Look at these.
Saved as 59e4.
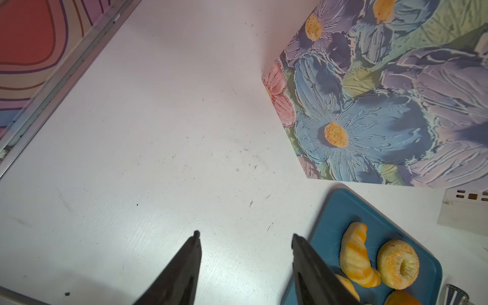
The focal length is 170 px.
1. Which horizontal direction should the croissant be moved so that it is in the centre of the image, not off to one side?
left
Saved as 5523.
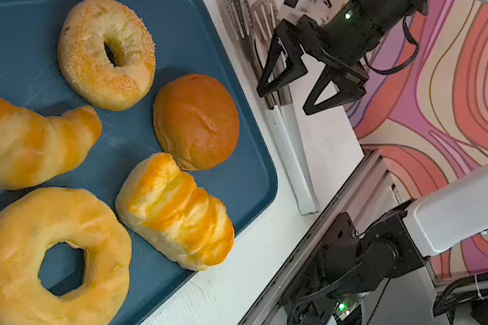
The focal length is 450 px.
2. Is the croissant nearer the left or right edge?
left
